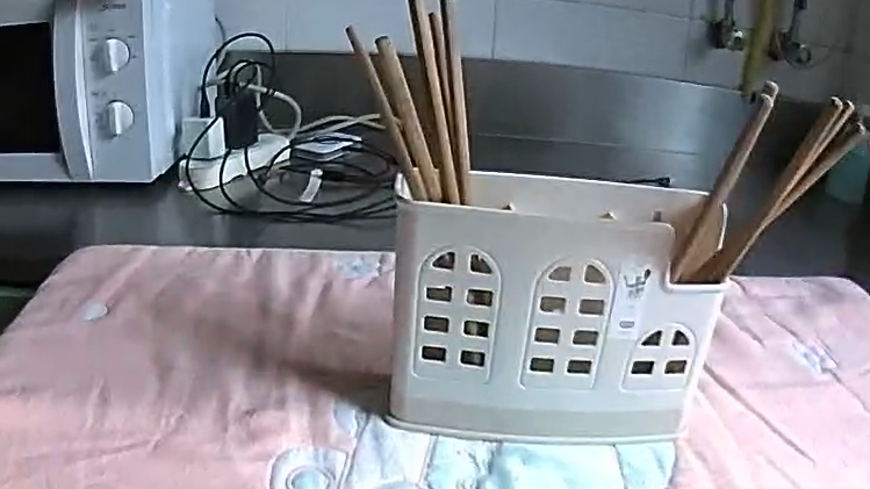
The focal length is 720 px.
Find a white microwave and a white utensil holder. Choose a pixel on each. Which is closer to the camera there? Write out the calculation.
White microwave: pixel (80, 83), depth ~ 75.7 cm
White utensil holder: pixel (545, 318), depth ~ 38.1 cm
Compare the depths: 38.1 < 75.7
Closer: white utensil holder
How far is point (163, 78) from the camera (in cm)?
81.5
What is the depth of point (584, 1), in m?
1.03
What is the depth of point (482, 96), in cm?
109.9
